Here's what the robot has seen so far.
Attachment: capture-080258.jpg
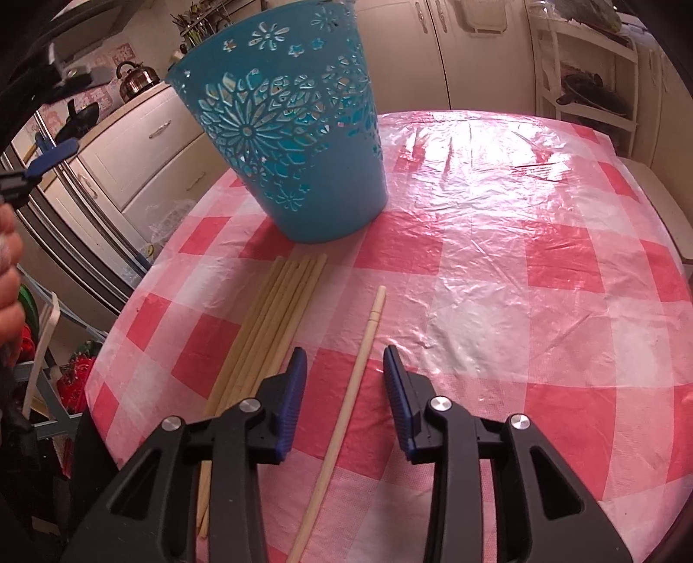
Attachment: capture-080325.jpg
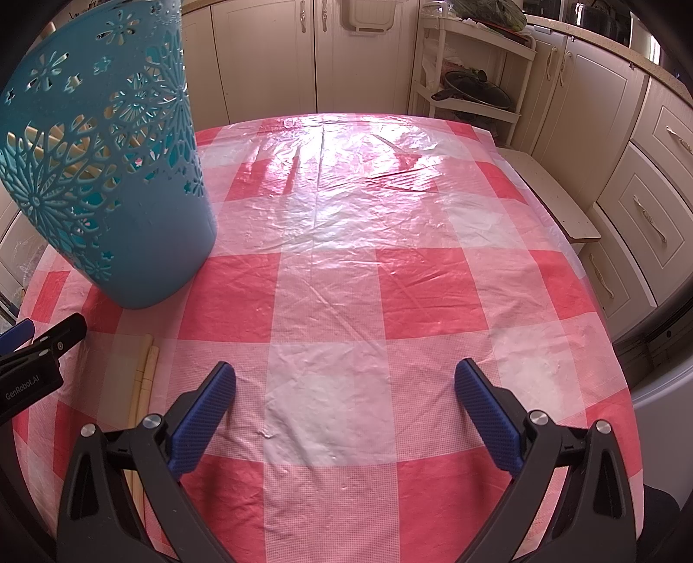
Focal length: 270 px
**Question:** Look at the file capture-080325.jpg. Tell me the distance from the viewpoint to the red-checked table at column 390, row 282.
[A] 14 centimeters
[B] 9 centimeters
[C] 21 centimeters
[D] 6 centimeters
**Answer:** [A] 14 centimeters

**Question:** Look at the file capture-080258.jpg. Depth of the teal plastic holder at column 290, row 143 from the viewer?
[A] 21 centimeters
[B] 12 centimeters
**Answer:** [B] 12 centimeters

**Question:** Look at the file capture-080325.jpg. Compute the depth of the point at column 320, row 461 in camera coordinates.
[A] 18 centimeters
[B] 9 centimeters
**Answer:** [B] 9 centimeters

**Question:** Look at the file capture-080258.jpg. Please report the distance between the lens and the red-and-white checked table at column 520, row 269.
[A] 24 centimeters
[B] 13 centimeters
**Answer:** [B] 13 centimeters

